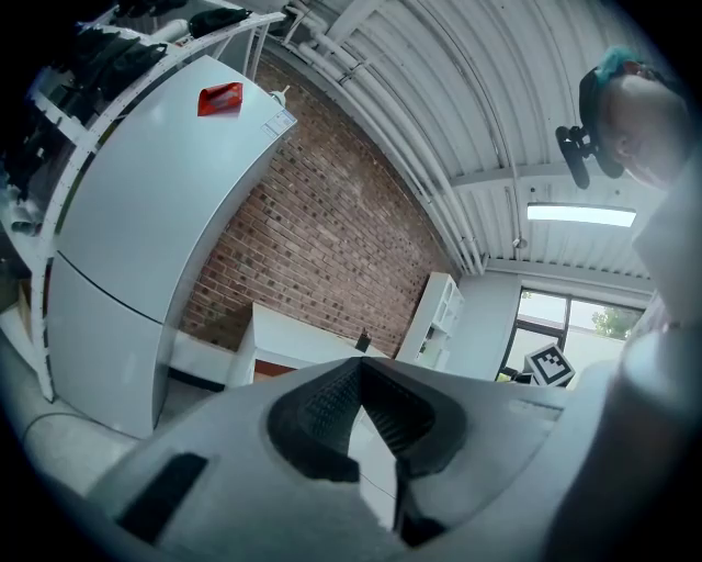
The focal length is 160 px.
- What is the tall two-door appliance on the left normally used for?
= It is normally used for keeping food and drinks cold.
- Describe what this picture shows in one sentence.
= A fisheye view past black gripper fingers shows a room with a fridge, a brick wall, a white ribbed ceiling, a window and part of a person at the right.
- depth of the surface at (327, 345)
Give it in m. Just the number.
= 1.01
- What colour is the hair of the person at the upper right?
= Teal or blue-green
- distance camera the spot @ (289, 334)
Give it in m. Just the number.
= 0.85
